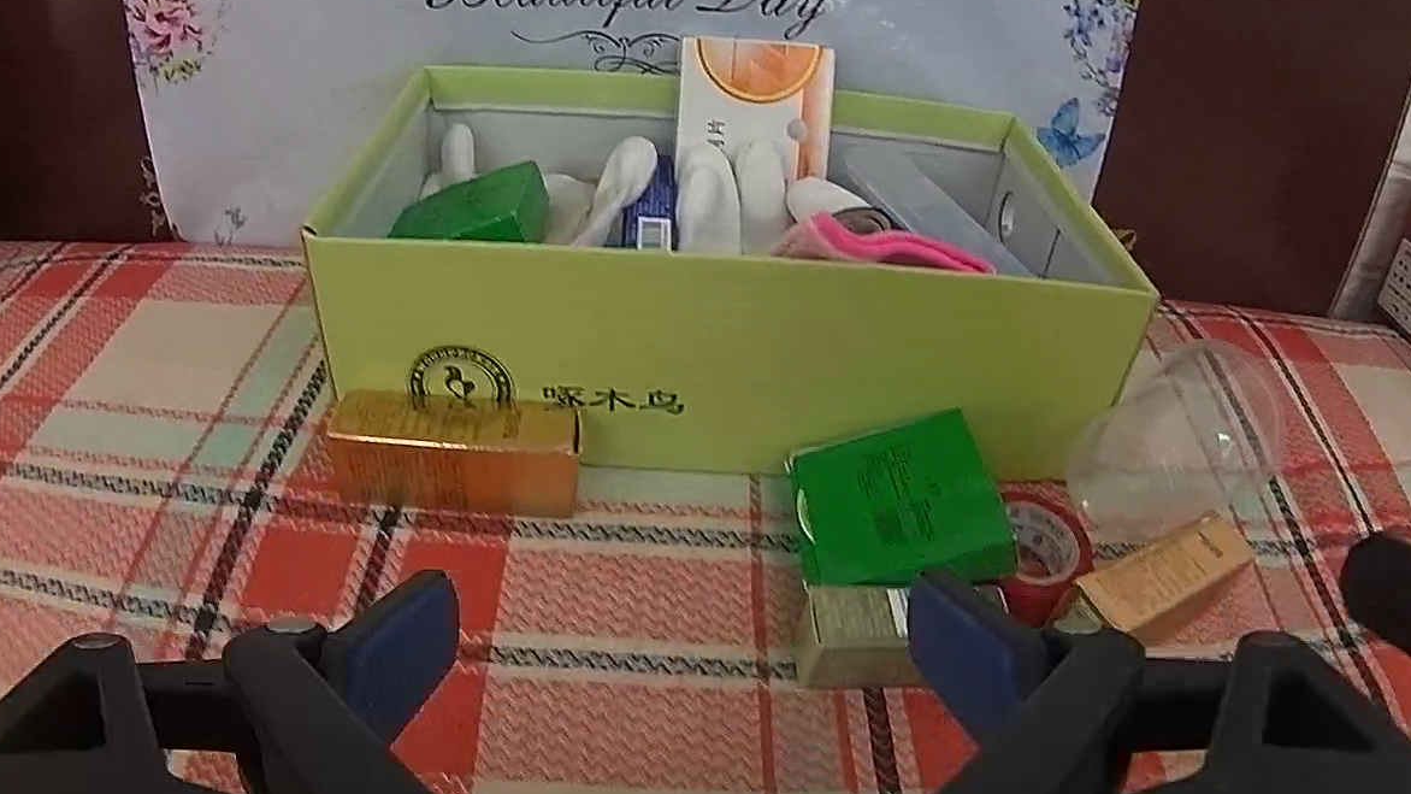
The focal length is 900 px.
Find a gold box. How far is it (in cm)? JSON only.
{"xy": [496, 459], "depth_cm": 27.4}
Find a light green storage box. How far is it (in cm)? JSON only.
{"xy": [690, 360], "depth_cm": 28.1}
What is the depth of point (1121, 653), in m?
0.09
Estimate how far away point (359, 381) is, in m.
0.28
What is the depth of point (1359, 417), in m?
0.36
